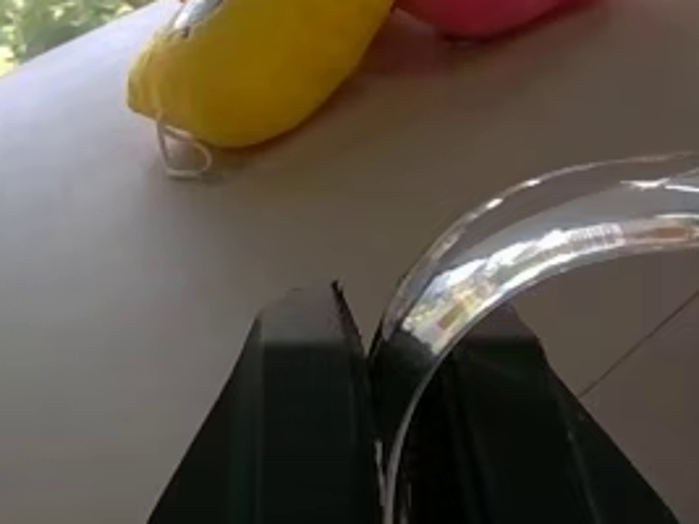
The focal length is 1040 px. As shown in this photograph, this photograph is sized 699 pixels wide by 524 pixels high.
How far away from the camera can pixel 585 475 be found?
7.1 cm

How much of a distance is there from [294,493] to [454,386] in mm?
16

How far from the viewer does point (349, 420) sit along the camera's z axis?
72 millimetres

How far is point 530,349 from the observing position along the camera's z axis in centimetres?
8.1

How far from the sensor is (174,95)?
1.131 feet

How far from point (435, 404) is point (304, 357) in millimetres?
10

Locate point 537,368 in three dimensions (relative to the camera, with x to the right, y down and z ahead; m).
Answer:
(0.014, 0.008, 0.079)

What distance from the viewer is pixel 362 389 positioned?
0.076 metres

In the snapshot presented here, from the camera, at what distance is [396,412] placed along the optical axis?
3.27 inches

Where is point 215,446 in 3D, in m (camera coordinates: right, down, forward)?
(-0.009, 0.013, 0.073)

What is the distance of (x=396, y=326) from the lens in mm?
89

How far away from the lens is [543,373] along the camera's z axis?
0.257ft

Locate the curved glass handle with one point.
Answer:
(606,221)
